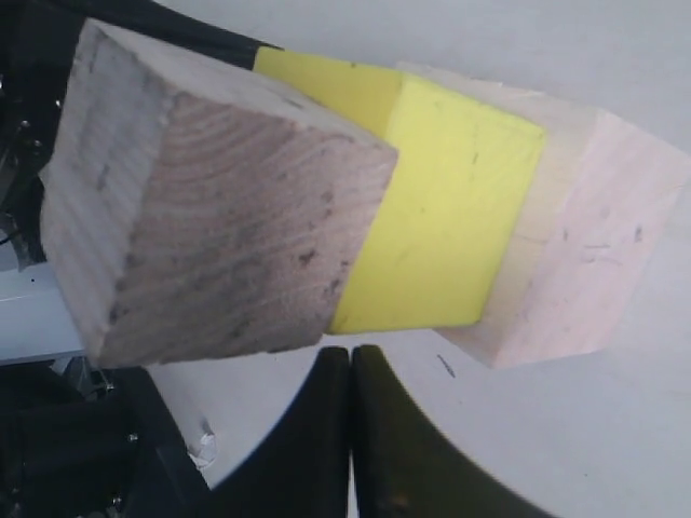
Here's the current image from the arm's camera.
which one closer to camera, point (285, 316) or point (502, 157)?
point (285, 316)
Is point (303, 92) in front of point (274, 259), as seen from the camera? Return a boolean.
False
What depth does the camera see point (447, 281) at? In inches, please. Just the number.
5.6
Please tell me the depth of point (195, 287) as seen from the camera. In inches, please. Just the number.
3.7
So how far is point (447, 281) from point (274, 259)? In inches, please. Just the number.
2.2
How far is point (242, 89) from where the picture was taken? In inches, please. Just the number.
3.9
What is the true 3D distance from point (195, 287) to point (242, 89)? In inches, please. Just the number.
1.5
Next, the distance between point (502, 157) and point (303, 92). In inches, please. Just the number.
2.1
